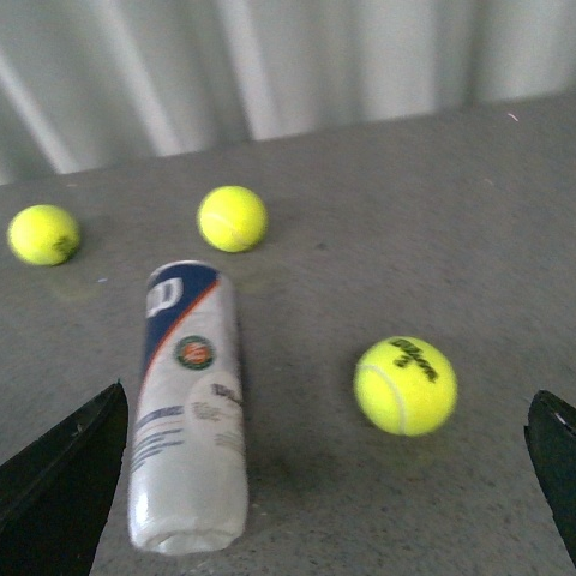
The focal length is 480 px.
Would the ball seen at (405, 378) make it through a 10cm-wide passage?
yep
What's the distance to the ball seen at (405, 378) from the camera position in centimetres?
roughly 30.3cm
